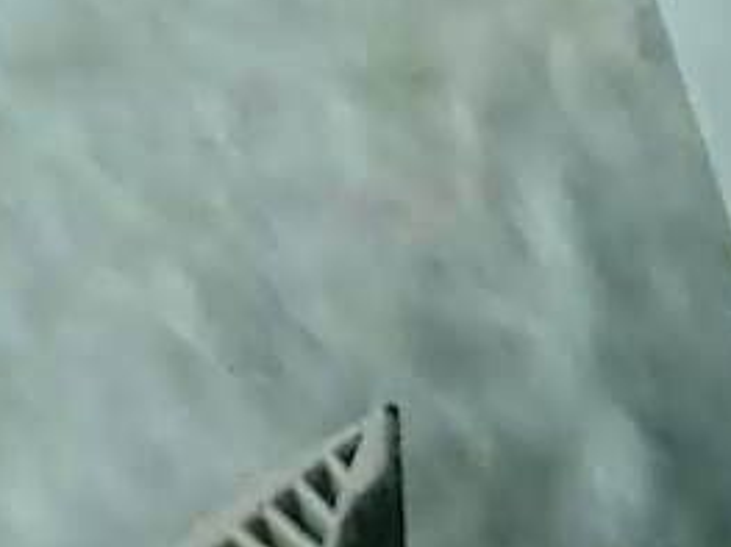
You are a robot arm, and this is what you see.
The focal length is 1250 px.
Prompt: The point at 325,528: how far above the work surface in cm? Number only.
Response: 3.7

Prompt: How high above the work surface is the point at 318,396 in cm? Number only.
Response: 0.0

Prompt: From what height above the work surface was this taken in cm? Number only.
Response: 14.7

